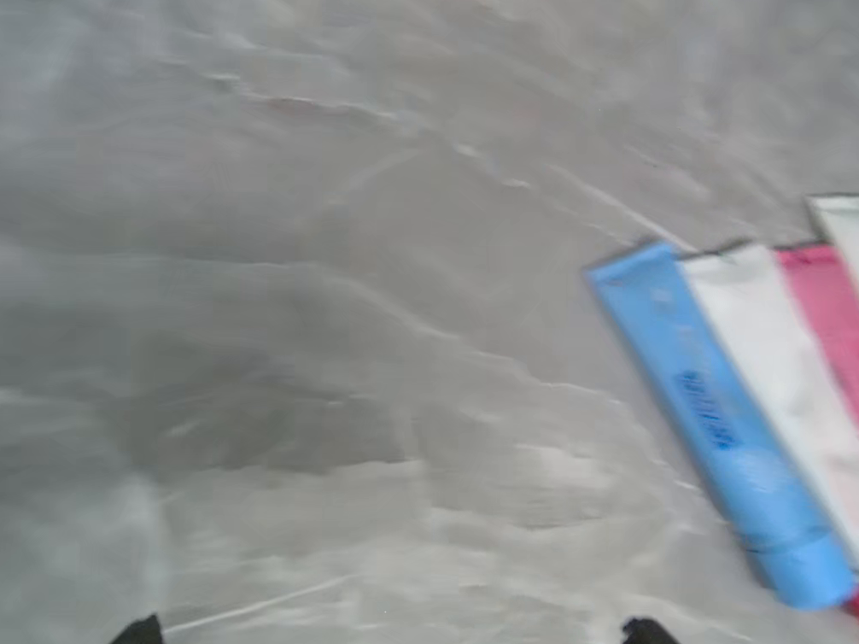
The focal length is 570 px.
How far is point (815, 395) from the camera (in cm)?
24.9
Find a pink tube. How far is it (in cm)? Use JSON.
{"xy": [815, 272], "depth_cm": 28.1}
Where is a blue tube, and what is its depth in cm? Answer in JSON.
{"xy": [786, 536], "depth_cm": 21.9}
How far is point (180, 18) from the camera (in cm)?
26.3
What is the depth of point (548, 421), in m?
0.24
